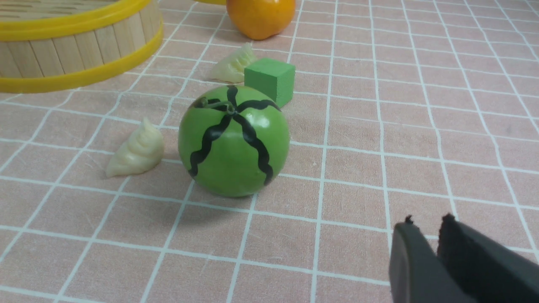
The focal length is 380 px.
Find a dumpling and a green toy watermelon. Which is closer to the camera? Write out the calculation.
Dumpling: pixel (137, 157), depth ≈ 28.4 cm
Green toy watermelon: pixel (234, 135), depth ≈ 22.7 cm
Compare the depths: 22.7 < 28.4
Closer to the camera: green toy watermelon
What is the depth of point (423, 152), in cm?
32.1
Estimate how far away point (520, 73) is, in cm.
42.1
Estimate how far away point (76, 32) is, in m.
0.342
